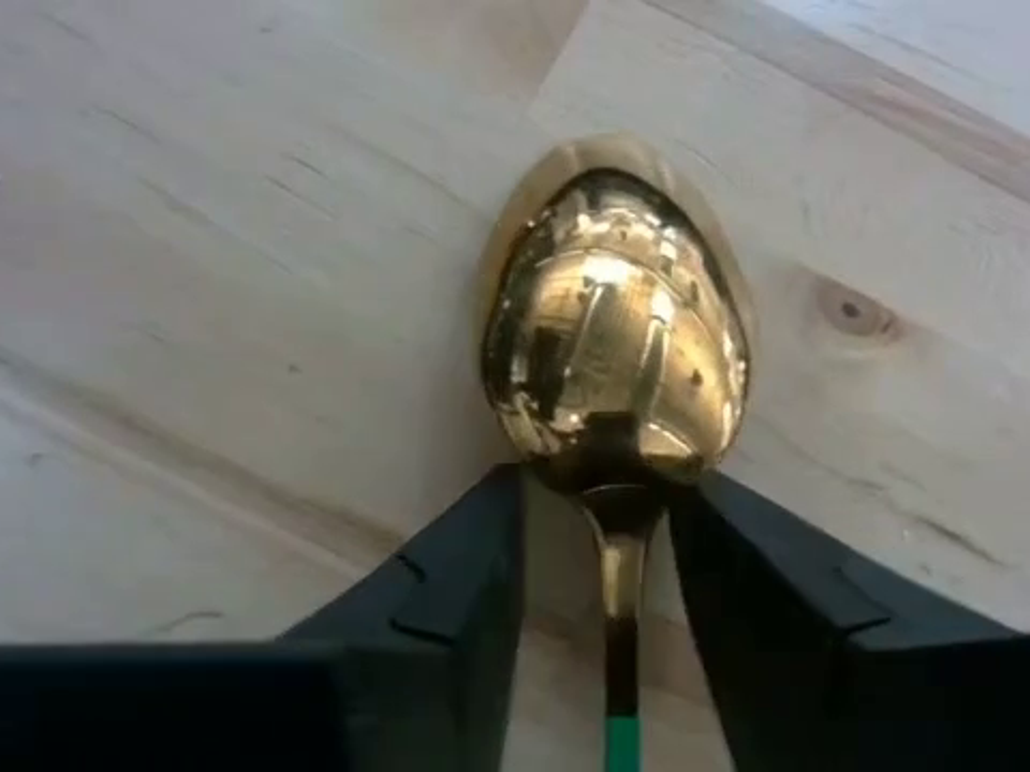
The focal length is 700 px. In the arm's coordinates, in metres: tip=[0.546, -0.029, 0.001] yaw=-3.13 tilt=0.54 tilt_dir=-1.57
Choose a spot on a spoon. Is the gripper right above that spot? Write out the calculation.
Spoon: pixel (619, 320)
Going straight down, the gripper lands at: (614, 502)
Offset right in the picture ≈ -0.001 m
Offset up in the picture ≈ 0.024 m
Picture right, in the arm's axes = (cos(yaw), sin(yaw)) = (cos(-3.13), sin(-3.13)) = (-1.000, -0.012)
Picture up, in the arm's axes = (-sin(yaw), cos(yaw)) = (0.012, -1.000)
Move = offset right × picture right + offset up × picture up = -0.001 × (-1.000, -0.012) + 0.024 × (0.012, -1.000) = (0.001, -0.024) m
New position = tip + move = (0.546, -0.029) + (0.001, -0.024) = (0.547, -0.053) m
Distance to move = √(0.001² + (-0.024)²) = 0.024 m
Lined up (within 0.02 m)? 0.024 ≥ 0.02, so no
